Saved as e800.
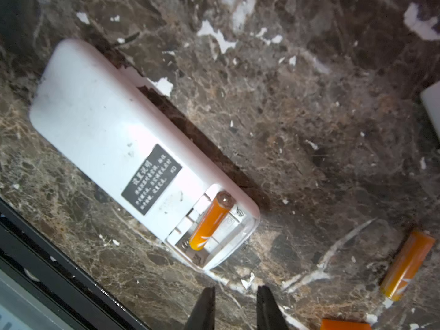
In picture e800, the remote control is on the left.
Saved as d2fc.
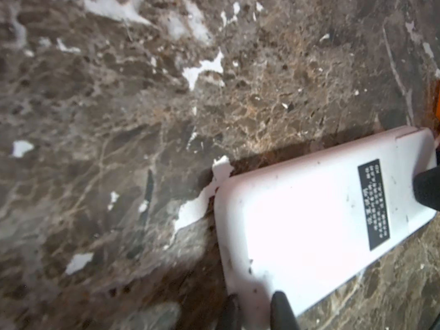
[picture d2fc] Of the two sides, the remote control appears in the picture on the right.
